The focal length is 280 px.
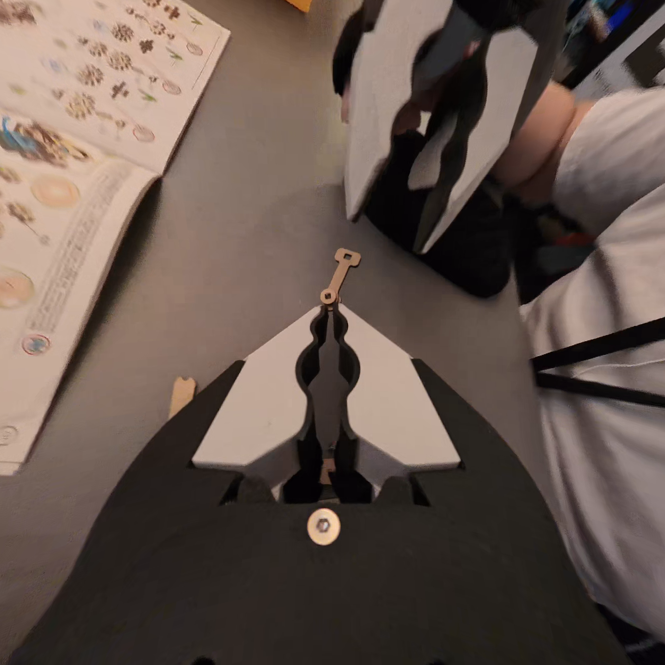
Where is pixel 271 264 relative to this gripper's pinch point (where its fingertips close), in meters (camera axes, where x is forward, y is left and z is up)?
(0.020, 0.037, 0.028)

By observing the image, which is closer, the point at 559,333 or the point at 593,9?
the point at 559,333

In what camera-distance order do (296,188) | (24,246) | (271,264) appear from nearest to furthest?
(24,246), (271,264), (296,188)

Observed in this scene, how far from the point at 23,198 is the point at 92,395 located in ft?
0.275

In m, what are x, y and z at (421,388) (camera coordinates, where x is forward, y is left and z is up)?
(0.084, -0.027, -0.017)

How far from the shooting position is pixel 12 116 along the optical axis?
0.125m

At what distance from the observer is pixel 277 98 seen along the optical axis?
21.8 cm

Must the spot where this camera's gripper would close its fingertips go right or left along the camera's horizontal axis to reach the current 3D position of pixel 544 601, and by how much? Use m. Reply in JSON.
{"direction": "right", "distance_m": 0.032}

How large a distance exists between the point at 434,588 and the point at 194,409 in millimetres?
67

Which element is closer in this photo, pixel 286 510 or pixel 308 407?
pixel 286 510

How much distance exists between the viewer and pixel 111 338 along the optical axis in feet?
0.408

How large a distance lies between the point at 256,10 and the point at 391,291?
0.870 ft

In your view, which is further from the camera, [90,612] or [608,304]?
[608,304]

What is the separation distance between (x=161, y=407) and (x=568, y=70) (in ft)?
12.378

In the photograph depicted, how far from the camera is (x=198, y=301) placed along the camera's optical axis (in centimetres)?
14.6

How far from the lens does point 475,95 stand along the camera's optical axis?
4.92 inches

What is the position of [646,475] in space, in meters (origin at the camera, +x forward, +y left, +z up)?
(0.201, -0.226, -0.103)

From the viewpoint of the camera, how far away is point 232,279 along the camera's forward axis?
15.9 centimetres

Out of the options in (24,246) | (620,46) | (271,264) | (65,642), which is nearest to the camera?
(65,642)

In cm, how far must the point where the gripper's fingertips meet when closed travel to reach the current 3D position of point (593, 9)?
469.0

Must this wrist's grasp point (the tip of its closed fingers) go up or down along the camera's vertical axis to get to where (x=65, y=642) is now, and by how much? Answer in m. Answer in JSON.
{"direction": "down", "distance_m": 0.057}

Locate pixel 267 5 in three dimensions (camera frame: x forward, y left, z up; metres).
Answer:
(0.245, 0.057, 0.287)

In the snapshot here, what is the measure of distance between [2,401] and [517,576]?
161 millimetres

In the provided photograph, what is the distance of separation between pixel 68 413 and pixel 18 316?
0.041m

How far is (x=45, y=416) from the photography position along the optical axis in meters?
0.107

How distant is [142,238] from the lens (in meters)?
0.143

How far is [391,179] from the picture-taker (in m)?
0.222
